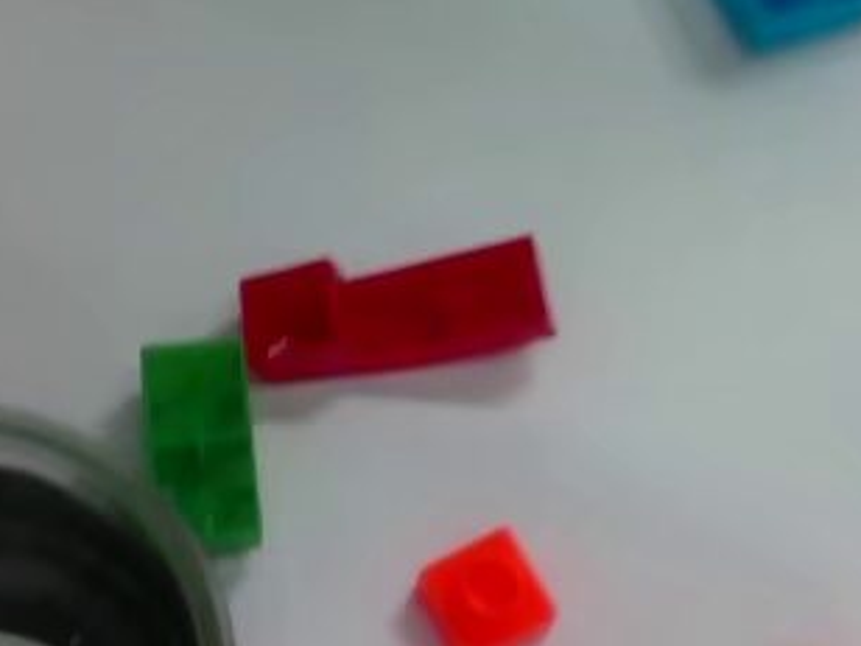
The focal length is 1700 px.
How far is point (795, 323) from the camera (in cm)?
28.5
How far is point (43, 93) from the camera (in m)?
0.293
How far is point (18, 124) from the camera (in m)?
0.290
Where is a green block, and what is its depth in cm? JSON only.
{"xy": [199, 443], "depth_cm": 25.6}
